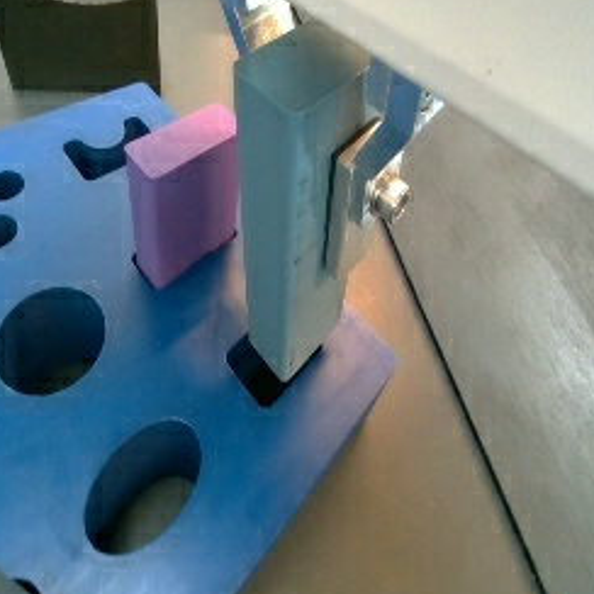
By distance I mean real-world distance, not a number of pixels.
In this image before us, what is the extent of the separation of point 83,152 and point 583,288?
0.31 m

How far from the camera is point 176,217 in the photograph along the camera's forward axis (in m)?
0.17

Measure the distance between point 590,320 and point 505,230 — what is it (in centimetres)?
6.8

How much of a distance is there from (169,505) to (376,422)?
124mm

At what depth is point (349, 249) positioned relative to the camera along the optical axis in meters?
0.14

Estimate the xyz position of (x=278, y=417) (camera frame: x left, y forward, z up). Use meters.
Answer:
(0.008, 0.168, -0.040)

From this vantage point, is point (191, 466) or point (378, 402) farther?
point (378, 402)

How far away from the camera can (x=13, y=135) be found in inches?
8.50

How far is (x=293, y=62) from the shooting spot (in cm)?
11.2

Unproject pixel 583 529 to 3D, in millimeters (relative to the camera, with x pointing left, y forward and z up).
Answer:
(-151, 201, -92)

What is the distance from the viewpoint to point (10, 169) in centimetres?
20.3

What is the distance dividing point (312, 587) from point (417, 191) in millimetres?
238

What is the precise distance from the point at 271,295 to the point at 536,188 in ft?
0.72

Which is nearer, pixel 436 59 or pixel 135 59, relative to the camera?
pixel 436 59

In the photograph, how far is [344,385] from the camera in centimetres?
18.3

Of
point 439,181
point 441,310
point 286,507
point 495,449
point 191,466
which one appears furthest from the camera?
point 439,181

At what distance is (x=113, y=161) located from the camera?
9.26 inches

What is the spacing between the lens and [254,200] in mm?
130

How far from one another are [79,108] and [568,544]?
13.52 inches

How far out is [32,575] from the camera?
0.397 feet

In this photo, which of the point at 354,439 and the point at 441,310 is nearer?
the point at 354,439

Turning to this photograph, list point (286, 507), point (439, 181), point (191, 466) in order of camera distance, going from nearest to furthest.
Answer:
point (286, 507) → point (191, 466) → point (439, 181)

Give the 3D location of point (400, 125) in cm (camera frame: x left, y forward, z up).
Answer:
(-2.8, 10.5, 3.5)
